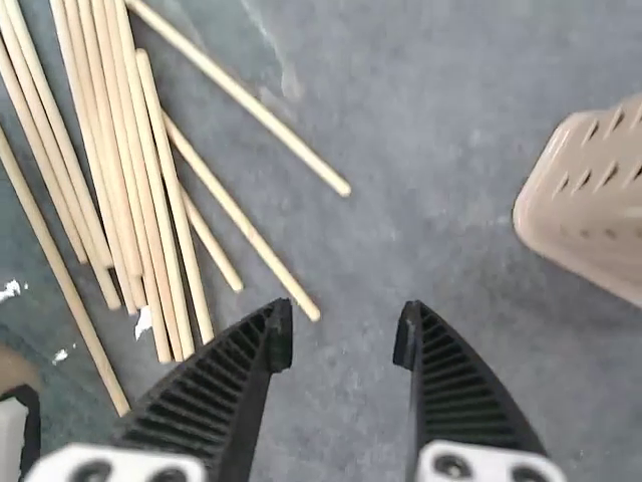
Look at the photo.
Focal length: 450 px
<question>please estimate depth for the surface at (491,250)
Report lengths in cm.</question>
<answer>22.5 centimeters.</answer>
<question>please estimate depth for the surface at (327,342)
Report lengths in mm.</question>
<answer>227 millimeters.</answer>
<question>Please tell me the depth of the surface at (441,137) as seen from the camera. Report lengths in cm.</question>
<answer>22.5 centimeters.</answer>
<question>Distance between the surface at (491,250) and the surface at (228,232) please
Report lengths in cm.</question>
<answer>13.0 centimeters.</answer>
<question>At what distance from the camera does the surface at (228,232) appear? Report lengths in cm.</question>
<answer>22.7 centimeters.</answer>
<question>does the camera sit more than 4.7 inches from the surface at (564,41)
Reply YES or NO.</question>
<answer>YES.</answer>
